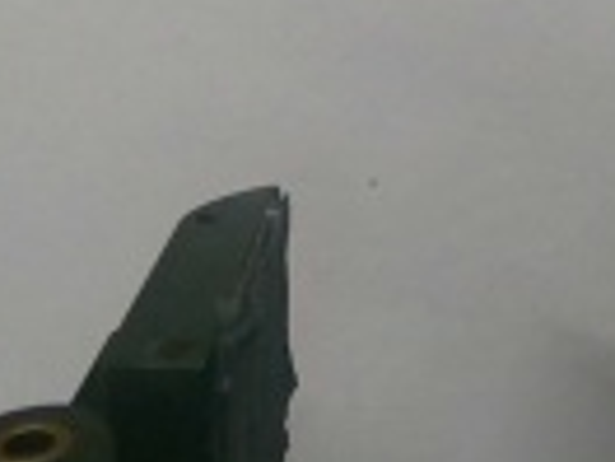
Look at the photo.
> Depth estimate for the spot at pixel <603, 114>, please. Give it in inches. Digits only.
5.6
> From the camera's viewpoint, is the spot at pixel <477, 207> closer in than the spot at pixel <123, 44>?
yes
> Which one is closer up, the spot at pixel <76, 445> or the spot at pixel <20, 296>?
spot at pixel <76, 445>
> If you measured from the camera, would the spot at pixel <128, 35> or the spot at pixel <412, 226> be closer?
spot at pixel <412, 226>
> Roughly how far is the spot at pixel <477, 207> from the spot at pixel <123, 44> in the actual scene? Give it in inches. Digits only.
2.7
